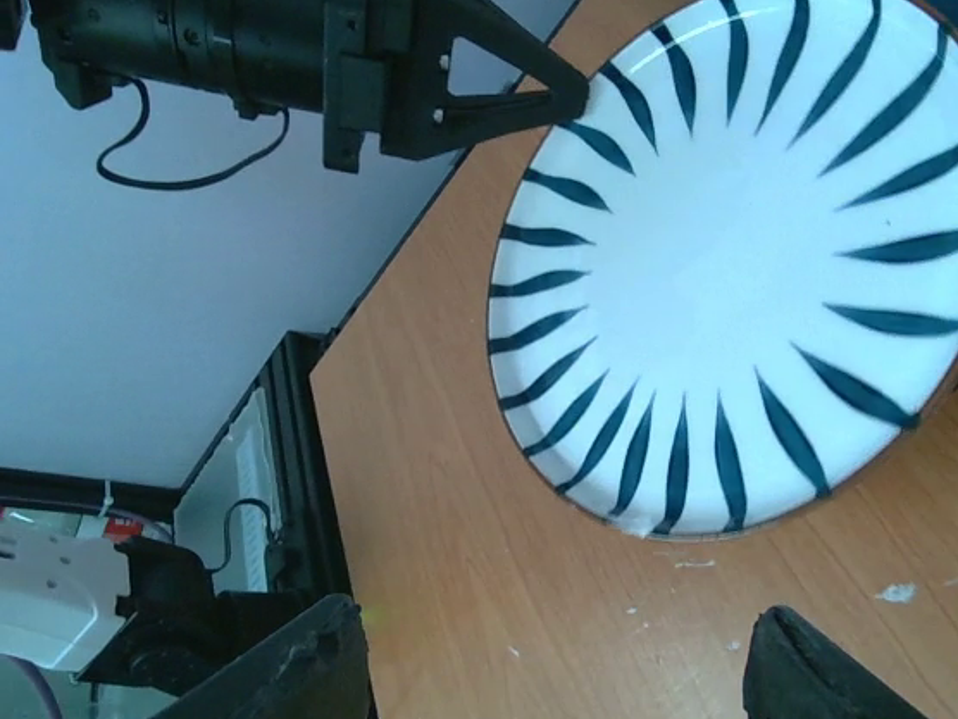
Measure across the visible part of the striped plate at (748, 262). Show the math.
True size ≈ 20.2 cm
Opposite edges: (561, 494), (939, 20)
Size in the image = √((939 − 561)² + (494 − 20)²) = 606 px
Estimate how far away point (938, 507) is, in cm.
24.0
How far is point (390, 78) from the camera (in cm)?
25.2
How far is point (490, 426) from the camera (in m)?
0.429
